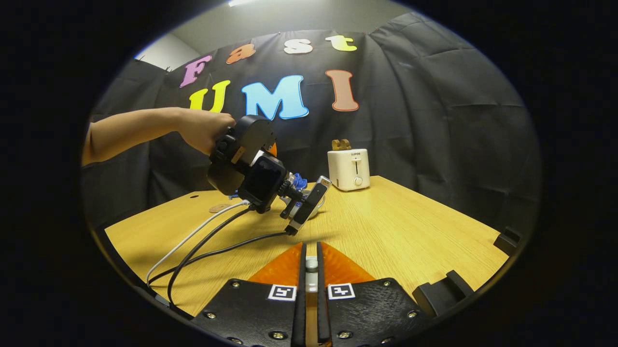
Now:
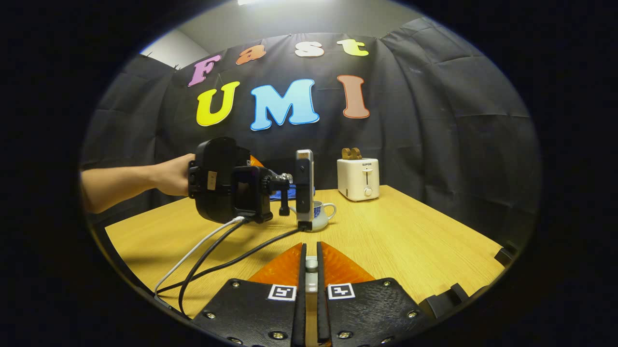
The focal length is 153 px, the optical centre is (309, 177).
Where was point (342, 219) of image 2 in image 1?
[332, 207]
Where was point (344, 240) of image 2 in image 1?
[333, 227]
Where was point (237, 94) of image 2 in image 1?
[228, 92]
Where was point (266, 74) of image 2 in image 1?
[256, 72]
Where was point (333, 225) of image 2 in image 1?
[323, 214]
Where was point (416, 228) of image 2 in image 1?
[407, 215]
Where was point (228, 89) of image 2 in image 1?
[218, 88]
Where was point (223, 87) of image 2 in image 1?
[214, 87]
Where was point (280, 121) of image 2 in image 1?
[270, 117]
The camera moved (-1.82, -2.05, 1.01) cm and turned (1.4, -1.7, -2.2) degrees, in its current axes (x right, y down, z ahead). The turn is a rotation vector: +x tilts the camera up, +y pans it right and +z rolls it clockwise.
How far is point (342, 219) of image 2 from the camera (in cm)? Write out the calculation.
Same point in image 1: (332, 207)
Lens distortion: too large to triangulate
Estimated depth ~ 40.8 cm
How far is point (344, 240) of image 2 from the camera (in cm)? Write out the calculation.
Same point in image 1: (333, 227)
Lens distortion: too large to triangulate
Estimated depth ~ 29.1 cm
